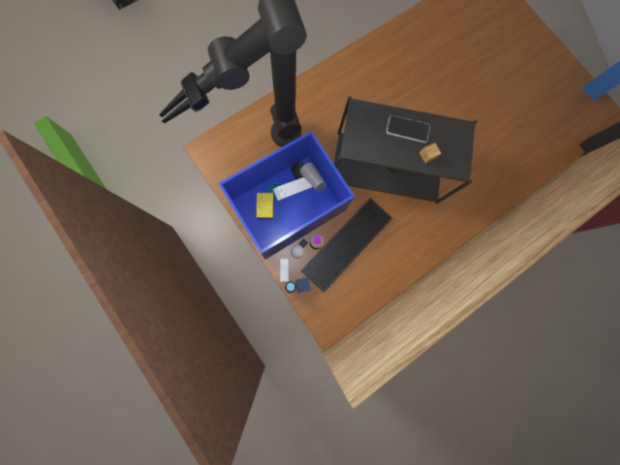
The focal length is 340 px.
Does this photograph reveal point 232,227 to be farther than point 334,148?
Yes

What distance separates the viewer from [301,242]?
141.2 cm

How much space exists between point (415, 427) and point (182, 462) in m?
1.405

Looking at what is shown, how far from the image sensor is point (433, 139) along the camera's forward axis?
1.247 m

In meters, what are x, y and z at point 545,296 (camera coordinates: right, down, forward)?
(1.585, 0.433, 2.307)

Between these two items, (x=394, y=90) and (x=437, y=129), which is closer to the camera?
(x=437, y=129)

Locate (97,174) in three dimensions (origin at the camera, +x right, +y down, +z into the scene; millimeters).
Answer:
(-1412, -383, 2280)

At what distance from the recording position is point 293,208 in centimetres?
146.0

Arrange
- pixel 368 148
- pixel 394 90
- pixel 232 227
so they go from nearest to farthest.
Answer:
pixel 368 148
pixel 394 90
pixel 232 227

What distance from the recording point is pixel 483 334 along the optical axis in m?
2.239

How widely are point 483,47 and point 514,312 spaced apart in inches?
64.35

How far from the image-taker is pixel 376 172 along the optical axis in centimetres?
150.0

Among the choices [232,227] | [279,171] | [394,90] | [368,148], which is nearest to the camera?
[368,148]

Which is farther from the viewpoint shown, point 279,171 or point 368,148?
point 279,171

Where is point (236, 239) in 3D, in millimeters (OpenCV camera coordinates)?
(-481, 48, 2257)

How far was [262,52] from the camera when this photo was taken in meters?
0.948

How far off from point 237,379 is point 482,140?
1506mm

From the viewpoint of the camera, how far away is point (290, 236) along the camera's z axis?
1239 mm

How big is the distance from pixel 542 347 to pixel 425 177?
1595mm

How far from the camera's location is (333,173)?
1305 mm

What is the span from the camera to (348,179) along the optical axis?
4.880 feet

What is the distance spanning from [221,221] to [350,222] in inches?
44.04

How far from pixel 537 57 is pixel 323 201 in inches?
50.32
